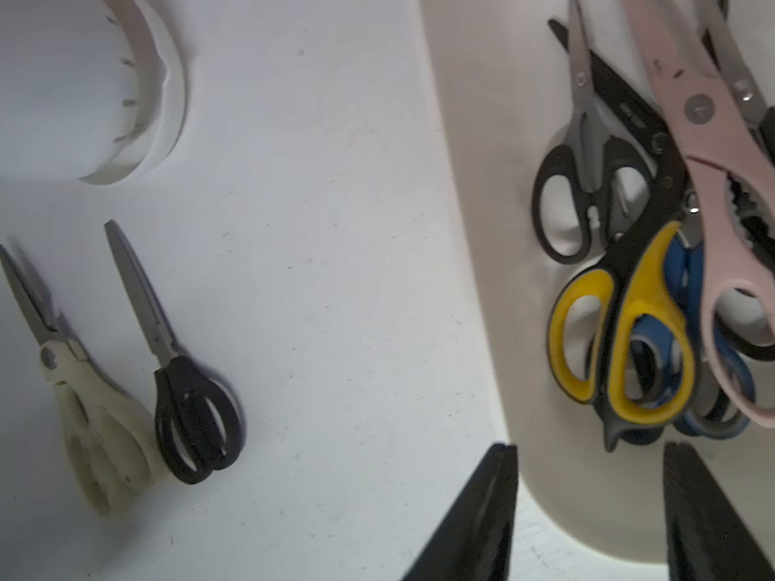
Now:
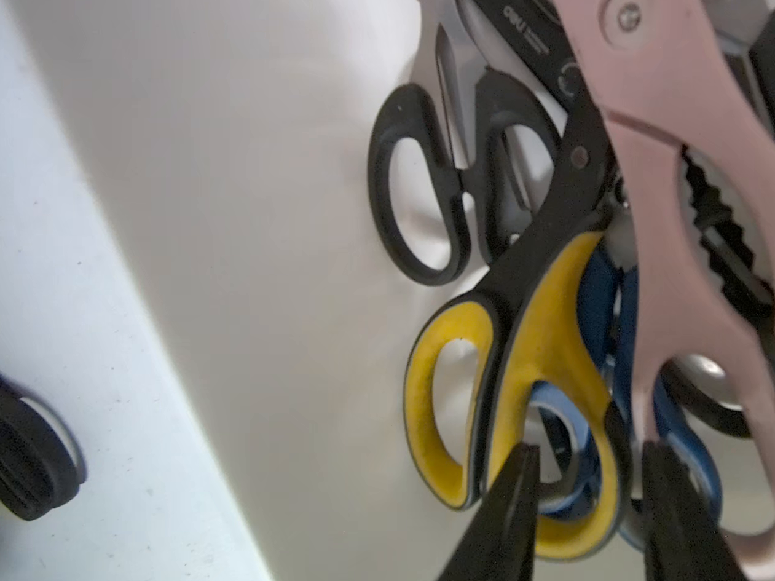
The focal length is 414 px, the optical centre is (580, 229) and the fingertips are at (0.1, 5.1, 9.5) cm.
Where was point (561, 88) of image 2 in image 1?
[653, 147]
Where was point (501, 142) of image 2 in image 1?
[613, 179]
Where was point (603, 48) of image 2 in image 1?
[687, 123]
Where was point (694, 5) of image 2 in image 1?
[731, 103]
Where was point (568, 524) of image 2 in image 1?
[652, 409]
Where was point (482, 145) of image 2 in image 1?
[605, 178]
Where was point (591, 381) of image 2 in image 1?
[680, 305]
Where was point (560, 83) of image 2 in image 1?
[653, 143]
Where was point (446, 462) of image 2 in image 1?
[573, 379]
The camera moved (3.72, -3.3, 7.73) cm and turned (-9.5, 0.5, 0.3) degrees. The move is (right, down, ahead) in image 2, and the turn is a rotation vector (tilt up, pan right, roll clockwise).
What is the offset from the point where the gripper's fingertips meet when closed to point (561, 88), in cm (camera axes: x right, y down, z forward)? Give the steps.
Match in image 1: (653, 147)
Lens distortion: small
Corrected for the turn = (653, 147) rotated by (9.5, -0.5, -0.3) degrees = (652, 72)
Shift in x = 652 - 561 = 91 px
Pixels from centre = 652 - 580 = 72 px
Depth = (focal length × move right - pixels from centre × move ahead) / shift = (414 × 3.72 - 72 × 7.73) / 91 = (1540.08 - 556.56) / 91 = 983.52 / 91 = 10.8 cm
Right of the camera ≈ -0.5 cm
Down from the camera ≈ -3.4 cm
From the fingertips = (right, down, depth) - fingertips = (-0.5, -3.4, 10.8) - (0.1, 5.1, 9.5) = (-0.6, -8.5, 1.3) cm
Between the fingers? no
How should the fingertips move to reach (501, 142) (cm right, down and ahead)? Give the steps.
Match in image 1: (613, 179)
Lens distortion: small
Corrected for the turn = (613, 179) rotated by (9.5, -0.5, -0.3) degrees = (610, 107)
Shift in x = 610 - 501 = 109 px
Pixels from centre = 610 - 580 = 30 px
Depth = (focal length × move right - pixels from centre × move ahead) / shift = (414 × 3.72 - 30 × 7.73) / 109 = (1540.08 - 231.9) / 109 = 1308.18 / 109 = 12.0 cm
Right of the camera ≈ -2.3 cm
Down from the camera ≈ -2.3 cm
From the fingertips = (right, down, depth) - fingertips = (-2.3, -2.3, 12.0) - (0.1, 5.1, 9.5) = (-2.4, -7.4, 2.5) cm
Between the fingers? no
